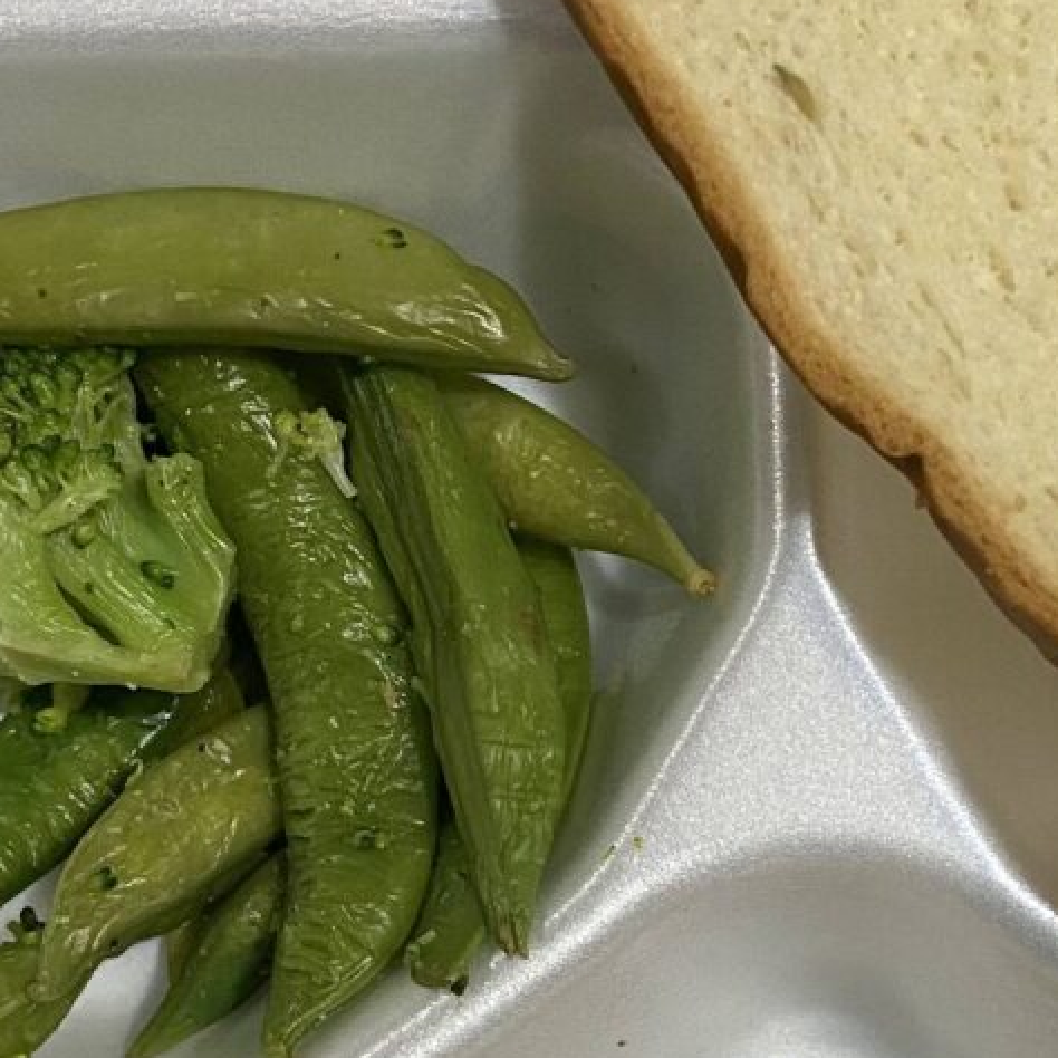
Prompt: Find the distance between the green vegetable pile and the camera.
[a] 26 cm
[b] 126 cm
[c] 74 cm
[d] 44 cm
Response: [a]

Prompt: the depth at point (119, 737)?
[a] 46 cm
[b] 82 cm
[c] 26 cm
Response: [c]

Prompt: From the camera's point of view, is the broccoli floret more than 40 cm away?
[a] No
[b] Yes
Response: [a]

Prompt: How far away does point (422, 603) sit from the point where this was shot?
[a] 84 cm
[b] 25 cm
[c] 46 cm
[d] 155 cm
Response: [b]

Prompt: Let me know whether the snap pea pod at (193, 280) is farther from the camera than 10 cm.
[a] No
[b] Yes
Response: [b]

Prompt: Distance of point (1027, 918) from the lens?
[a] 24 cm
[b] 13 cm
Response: [a]

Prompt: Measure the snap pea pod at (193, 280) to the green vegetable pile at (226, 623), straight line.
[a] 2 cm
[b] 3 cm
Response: [b]

